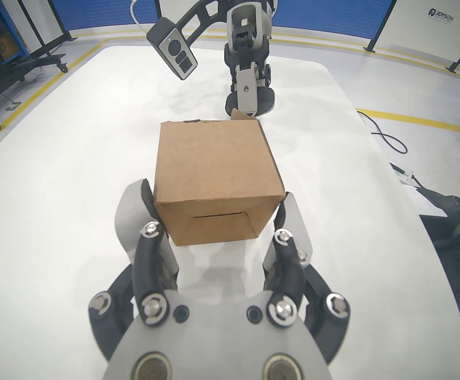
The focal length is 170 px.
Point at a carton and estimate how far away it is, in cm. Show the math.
Location: (215, 154)
Opposite edges: (154, 184), (281, 180)
Span in the image = √((281 - 154)² + (184 - 180)²) = 127 px
Actual span ≈ 8.0 cm
Depth = focal length × actual span / span in the image = 170 × 8.0 / 127 = 10.7 cm
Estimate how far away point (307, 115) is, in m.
0.303
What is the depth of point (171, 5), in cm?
207.2
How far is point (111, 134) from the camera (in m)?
0.249
